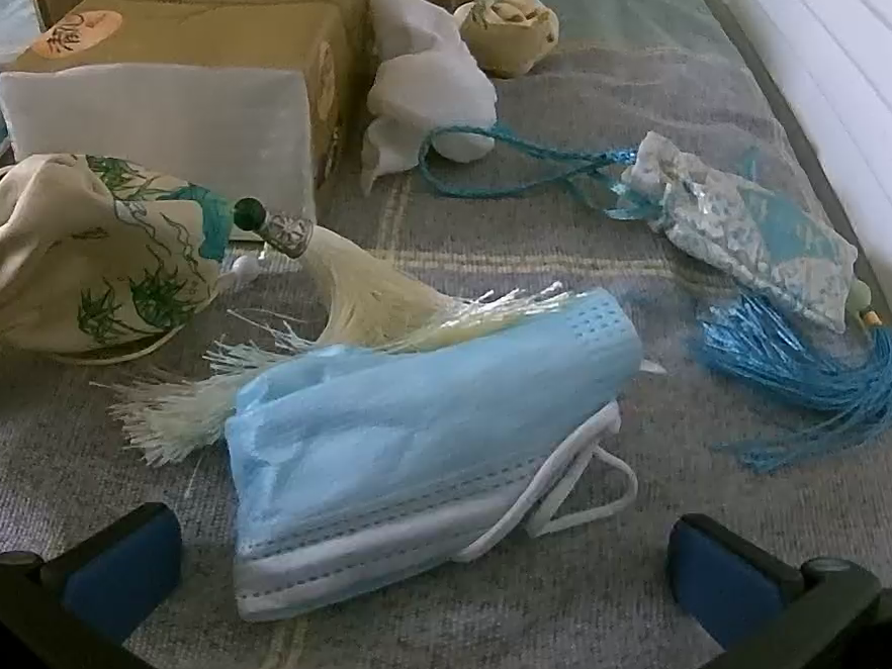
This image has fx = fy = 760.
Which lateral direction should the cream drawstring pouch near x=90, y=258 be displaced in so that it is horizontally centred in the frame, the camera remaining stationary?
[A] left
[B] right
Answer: [B]
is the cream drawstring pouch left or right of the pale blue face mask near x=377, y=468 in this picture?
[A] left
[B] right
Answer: [A]
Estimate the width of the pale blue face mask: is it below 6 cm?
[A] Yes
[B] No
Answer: [A]
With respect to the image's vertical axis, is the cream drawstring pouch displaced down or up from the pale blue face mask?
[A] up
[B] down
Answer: [A]
